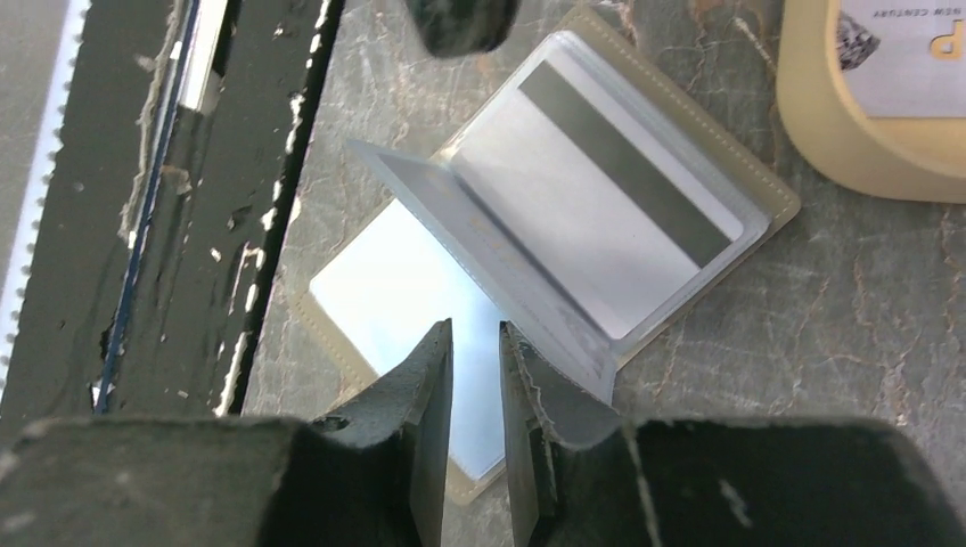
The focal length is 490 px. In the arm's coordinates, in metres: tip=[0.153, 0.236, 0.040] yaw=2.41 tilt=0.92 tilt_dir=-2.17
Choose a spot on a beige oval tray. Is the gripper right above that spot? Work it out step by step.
Beige oval tray: at (893, 158)
Spot straight below the gripper: (488, 324)
Offset right in the image ≈ 0.109 m
Offset up in the image ≈ 0.045 m
Image right, in the arm's axes = (cos(yaw), sin(yaw)) = (cos(2.41), sin(2.41)) = (-0.744, 0.668)
Image up, in the arm's axes = (-sin(yaw), cos(yaw)) = (-0.668, -0.744)
Move = offset right × image right + offset up × image up = 0.109 × (-0.744, 0.668) + 0.045 × (-0.668, -0.744) = (-0.111, 0.039) m
New position = tip + move = (0.153, 0.236) + (-0.111, 0.039) = (0.042, 0.275) m
Distance to move = √((-0.111)² + 0.039²) = 0.118 m
Lined up (within 0.02 m)? 0.118 ≥ 0.02, so no
